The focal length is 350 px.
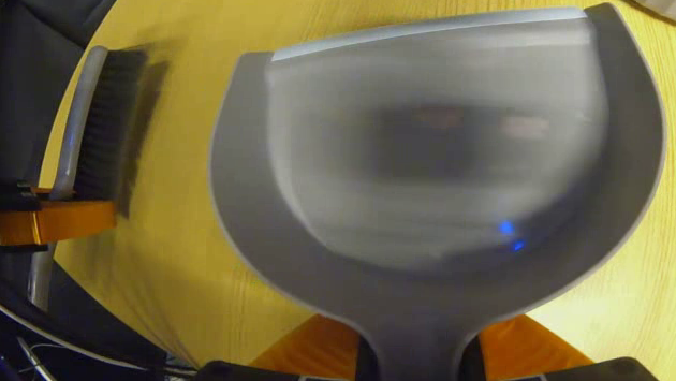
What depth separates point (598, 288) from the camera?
0.422 ft

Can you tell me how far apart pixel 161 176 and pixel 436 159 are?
214 millimetres

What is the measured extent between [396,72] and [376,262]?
98 mm

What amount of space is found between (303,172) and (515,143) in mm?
99

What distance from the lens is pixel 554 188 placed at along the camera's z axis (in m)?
0.119

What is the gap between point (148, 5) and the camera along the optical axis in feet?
1.069

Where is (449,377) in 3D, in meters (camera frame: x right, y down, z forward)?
(0.029, 0.065, 0.086)

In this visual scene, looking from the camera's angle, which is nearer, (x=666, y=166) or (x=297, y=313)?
(x=666, y=166)

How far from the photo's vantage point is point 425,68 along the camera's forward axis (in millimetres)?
142

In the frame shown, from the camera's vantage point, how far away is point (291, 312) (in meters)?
0.191

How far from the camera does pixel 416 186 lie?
14.5cm

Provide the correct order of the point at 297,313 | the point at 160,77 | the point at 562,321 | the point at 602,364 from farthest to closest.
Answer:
the point at 160,77
the point at 297,313
the point at 562,321
the point at 602,364

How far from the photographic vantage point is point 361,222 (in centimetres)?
15.2

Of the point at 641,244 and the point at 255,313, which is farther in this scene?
the point at 255,313

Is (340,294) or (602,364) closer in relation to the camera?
(602,364)

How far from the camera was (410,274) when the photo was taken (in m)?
0.138

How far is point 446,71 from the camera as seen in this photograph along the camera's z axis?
0.138 m

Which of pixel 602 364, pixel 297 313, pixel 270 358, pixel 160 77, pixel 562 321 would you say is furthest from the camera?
pixel 160 77

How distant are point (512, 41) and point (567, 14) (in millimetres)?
34

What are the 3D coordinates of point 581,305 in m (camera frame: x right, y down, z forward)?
(0.114, 0.071, 0.130)

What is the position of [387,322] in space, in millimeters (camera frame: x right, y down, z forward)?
(15, 52, 110)

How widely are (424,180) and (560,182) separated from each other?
58 millimetres

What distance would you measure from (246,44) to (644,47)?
28.5cm
